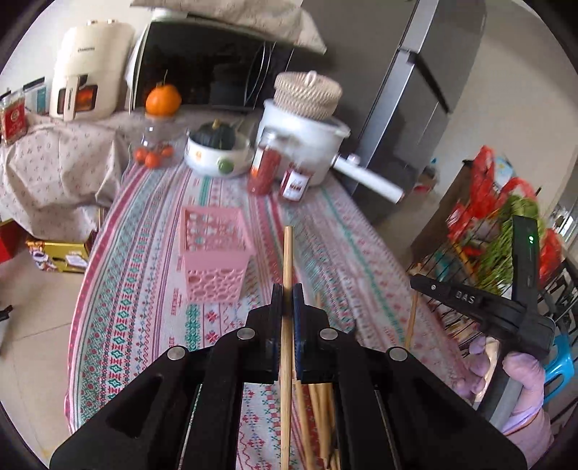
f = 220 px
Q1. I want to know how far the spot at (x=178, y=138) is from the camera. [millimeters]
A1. around 473 millimeters

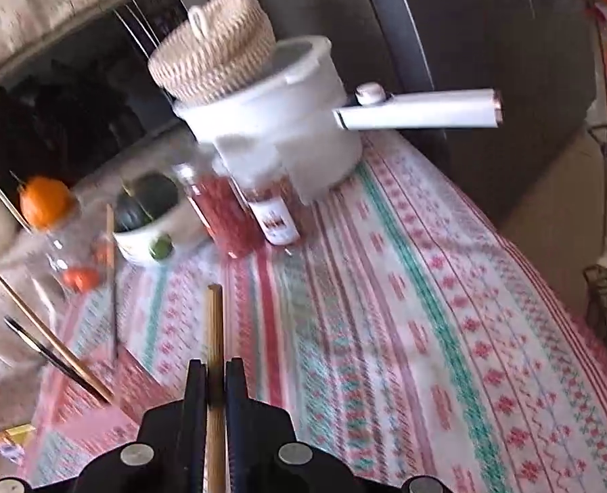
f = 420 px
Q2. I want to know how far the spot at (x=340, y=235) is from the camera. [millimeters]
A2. around 506 millimeters

